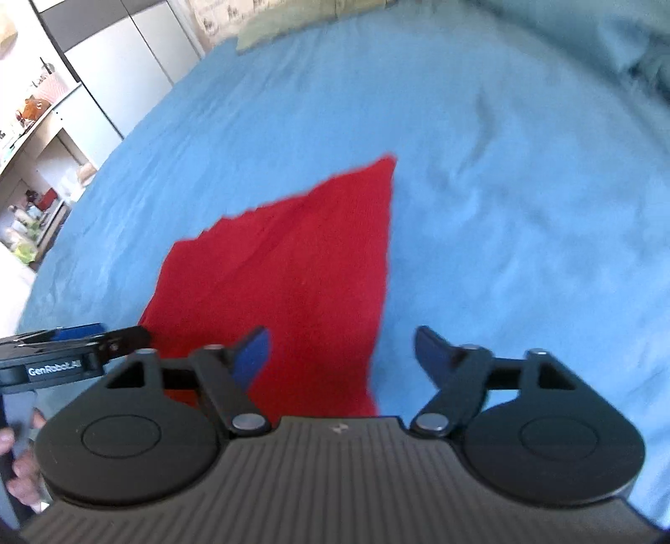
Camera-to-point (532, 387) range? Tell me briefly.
63mm.

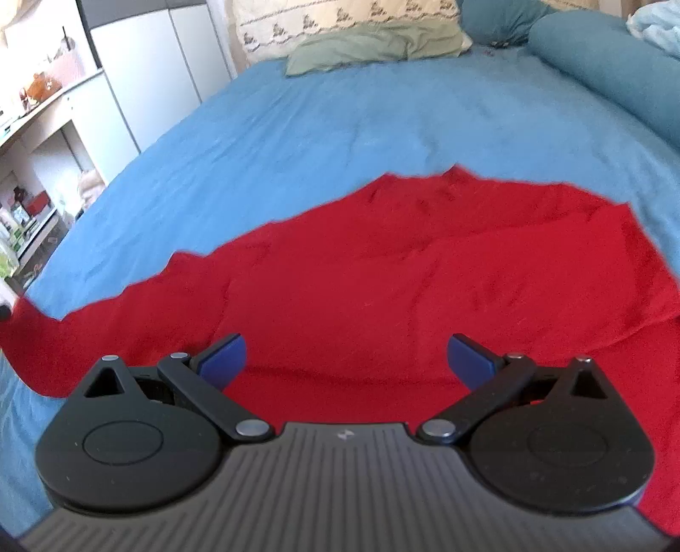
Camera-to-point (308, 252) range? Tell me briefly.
274mm.

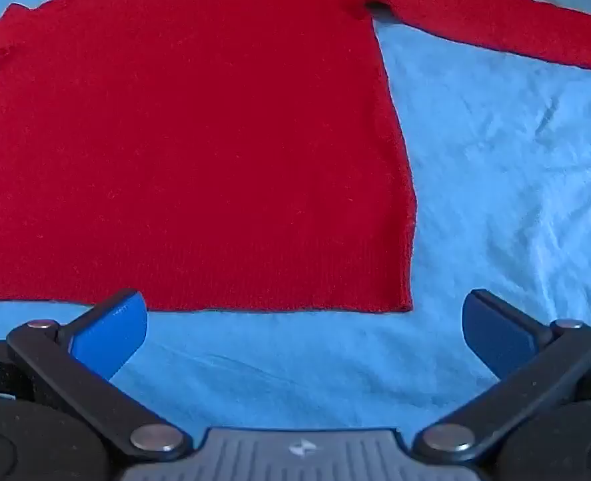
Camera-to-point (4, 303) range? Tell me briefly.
310mm.

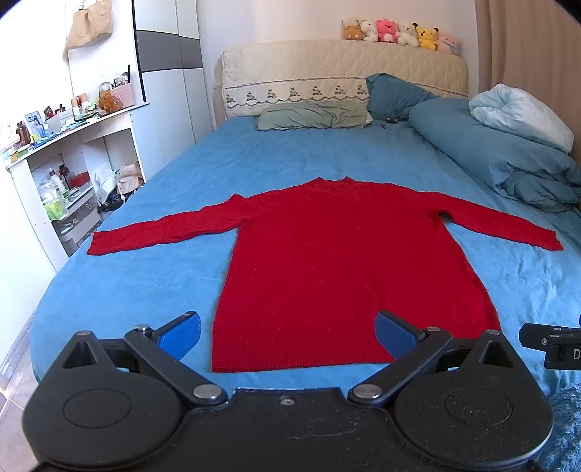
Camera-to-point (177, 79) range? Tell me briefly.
1273mm.

